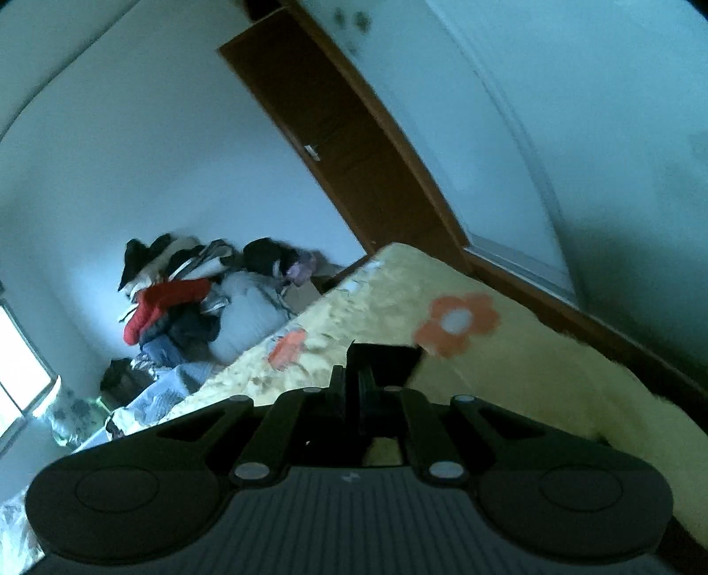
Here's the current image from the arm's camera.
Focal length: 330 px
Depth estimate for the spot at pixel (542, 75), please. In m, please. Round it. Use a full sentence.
The estimated depth of the spot at pixel (542, 75) from the camera is 0.37 m.
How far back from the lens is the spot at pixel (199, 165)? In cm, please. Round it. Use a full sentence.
Seen from the camera, the spot at pixel (199, 165) lies at a depth of 226 cm.
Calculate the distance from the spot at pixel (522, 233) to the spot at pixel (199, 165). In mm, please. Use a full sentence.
distance from the spot at pixel (522, 233) to the spot at pixel (199, 165) is roughly 2343 mm
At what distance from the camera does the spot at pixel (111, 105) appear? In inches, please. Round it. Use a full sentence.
From the lens, the spot at pixel (111, 105) is about 76 in away.
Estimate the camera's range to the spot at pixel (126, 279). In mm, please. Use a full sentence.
Along the camera's viewing axis, the spot at pixel (126, 279) is 1913 mm out.
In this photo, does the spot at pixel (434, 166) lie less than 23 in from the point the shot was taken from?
no
